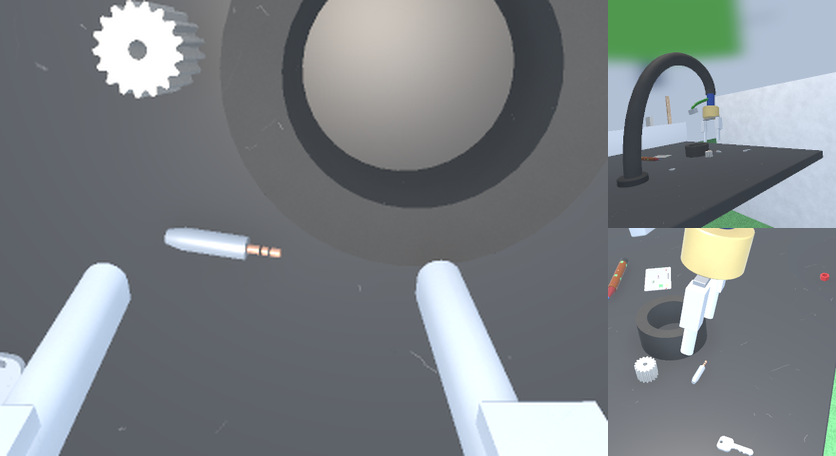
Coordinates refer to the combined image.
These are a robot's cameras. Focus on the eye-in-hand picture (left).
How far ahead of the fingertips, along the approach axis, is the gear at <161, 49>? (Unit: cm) 5.1 centimeters.
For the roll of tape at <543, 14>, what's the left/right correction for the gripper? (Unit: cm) Right 7.5 centimeters.
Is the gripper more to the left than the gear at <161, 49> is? No.
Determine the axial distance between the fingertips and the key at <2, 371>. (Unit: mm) 51 millimeters.
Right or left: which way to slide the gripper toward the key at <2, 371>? Left.
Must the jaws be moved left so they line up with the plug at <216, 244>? Yes.
